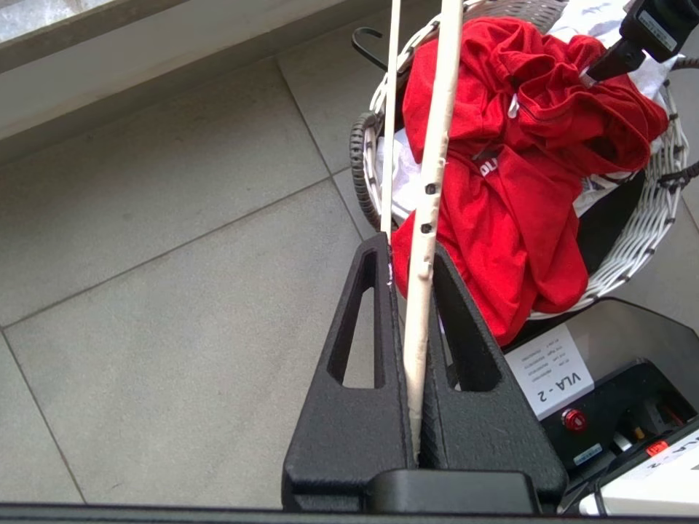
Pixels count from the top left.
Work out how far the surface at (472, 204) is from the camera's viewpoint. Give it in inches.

20.6 in.

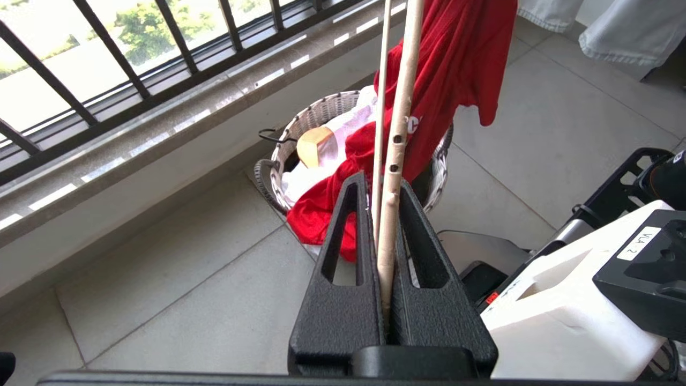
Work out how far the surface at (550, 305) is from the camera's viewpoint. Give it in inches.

11.2 in.

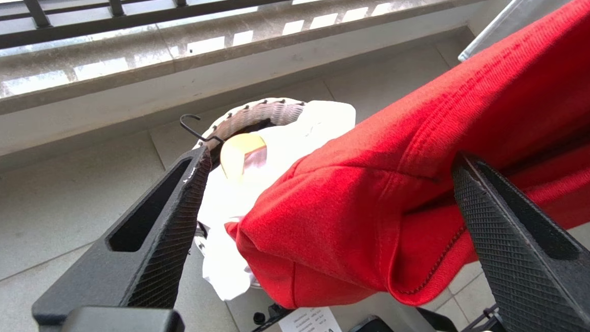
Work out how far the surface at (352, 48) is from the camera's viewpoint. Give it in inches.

45.8 in.

